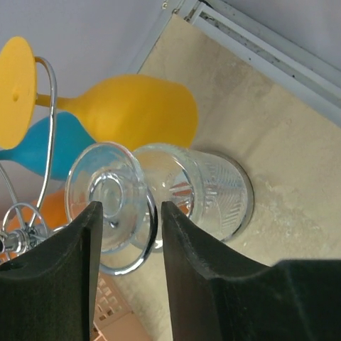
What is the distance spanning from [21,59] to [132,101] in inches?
3.54

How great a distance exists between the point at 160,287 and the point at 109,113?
385mm

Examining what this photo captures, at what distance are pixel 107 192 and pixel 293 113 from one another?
0.347 meters

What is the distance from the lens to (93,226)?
11.1 cm

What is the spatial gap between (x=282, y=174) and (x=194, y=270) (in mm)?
391

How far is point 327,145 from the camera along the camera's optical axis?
0.408m

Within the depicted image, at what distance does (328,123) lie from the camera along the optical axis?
407mm

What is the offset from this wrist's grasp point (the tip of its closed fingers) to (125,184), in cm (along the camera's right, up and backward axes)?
(-0.3, 1.1, 0.0)

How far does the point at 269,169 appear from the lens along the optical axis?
44.3 cm

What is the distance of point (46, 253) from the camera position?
80mm

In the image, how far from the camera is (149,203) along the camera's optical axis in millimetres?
145

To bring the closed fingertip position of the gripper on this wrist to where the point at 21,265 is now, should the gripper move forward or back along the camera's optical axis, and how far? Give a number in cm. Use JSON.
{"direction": "back", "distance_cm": 7.8}

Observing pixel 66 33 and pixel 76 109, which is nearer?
pixel 76 109

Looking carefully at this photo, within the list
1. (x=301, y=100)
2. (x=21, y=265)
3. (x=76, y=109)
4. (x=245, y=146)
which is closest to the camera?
(x=21, y=265)

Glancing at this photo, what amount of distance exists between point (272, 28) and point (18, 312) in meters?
0.513

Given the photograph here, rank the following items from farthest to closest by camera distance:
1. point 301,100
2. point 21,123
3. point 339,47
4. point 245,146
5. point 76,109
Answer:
point 245,146, point 301,100, point 339,47, point 76,109, point 21,123

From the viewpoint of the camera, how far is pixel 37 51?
0.418 metres

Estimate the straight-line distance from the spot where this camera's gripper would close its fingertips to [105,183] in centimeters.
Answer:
1.8

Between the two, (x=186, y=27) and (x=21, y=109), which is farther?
(x=186, y=27)

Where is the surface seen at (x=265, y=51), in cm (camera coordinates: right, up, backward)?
(13.4, 16.9, -45.8)

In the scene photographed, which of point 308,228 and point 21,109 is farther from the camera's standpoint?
point 308,228

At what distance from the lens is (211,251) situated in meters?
0.087

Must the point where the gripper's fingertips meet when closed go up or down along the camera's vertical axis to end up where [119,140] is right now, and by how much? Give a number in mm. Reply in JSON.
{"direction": "up", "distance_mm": 43}

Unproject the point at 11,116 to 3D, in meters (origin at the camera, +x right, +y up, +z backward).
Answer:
(-0.107, 0.037, -0.197)

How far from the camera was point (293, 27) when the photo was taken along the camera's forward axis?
1.407 ft

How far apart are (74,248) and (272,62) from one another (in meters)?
0.438

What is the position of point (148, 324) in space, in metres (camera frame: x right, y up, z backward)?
(-0.041, -0.280, -0.551)
